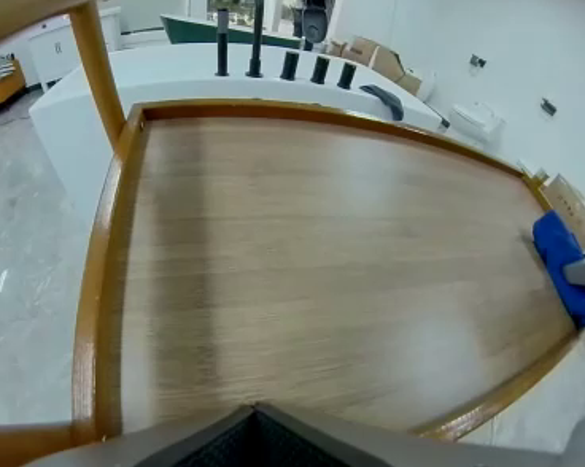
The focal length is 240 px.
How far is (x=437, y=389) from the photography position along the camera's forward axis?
12.2 cm

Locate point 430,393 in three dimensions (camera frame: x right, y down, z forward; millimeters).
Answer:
(89, 93, 120)

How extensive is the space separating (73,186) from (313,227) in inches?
37.33

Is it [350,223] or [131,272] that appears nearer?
[131,272]

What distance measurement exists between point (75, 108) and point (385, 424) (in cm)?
91.5

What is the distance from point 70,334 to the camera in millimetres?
569

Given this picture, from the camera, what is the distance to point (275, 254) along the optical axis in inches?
5.87

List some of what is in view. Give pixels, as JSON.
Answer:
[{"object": "cloth", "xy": [554, 245]}]

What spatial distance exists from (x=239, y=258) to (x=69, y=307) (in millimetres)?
941

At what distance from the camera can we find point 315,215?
178mm

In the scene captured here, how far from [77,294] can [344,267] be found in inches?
38.81

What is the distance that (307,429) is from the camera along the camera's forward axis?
72 millimetres

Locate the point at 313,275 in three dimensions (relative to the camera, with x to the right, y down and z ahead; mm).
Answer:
(14, 26, 147)

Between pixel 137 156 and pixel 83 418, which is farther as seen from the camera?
pixel 137 156

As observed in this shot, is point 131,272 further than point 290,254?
No

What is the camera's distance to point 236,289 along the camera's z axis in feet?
0.421

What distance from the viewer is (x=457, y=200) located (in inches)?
9.94

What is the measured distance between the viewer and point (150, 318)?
105 mm
